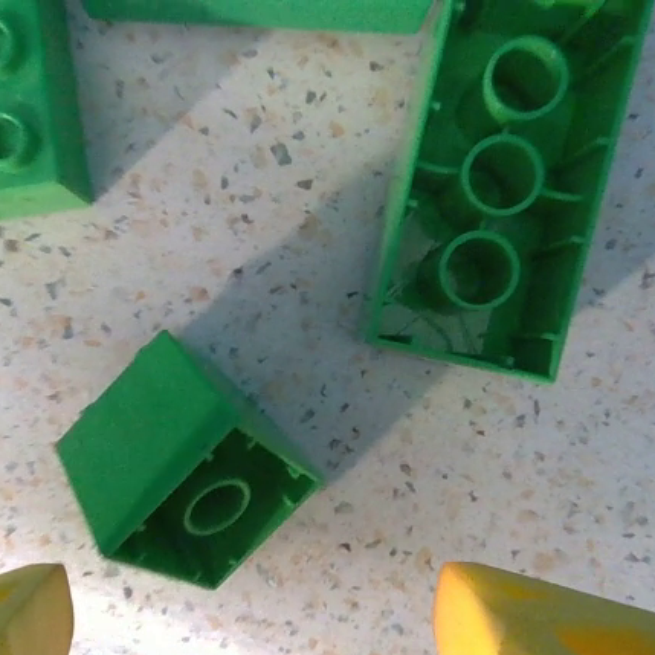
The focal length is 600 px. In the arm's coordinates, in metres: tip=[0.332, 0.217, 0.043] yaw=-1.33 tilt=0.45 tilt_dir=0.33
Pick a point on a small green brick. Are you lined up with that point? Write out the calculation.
Small green brick: at (188, 489)
Spot straight below the gripper: (256, 551)
Gap right in the image ≈ -0.011 m
Gap up in the image ≈ 0.013 m
Image right, in the arm's axes = (cos(yaw), sin(yaw)) = (cos(-1.33), sin(-1.33)) = (0.238, -0.971)
Image up, in the arm's axes = (-sin(yaw), cos(yaw)) = (0.971, 0.238)
Move = gap right × image right + gap up × image up = -0.011 × (0.238, -0.971) + 0.013 × (0.971, 0.238) = (0.010, 0.014) m
Target = tip + move = (0.332, 0.217) + (0.010, 0.014) = (0.342, 0.231) m
Distance to move = √(0.010² + 0.014²) = 0.017 m
Lined up (within 0.02 m)? 0.017 < 0.02, so yes
